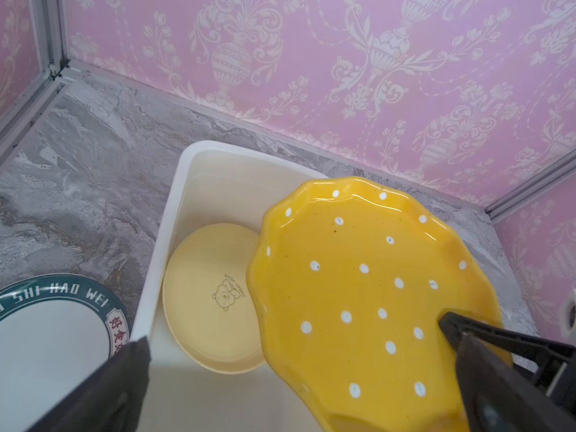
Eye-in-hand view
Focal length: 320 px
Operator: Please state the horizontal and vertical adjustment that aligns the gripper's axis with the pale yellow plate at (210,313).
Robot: left: 0.13 m, down: 0.28 m
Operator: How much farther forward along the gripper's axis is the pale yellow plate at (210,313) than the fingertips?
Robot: 0.26 m
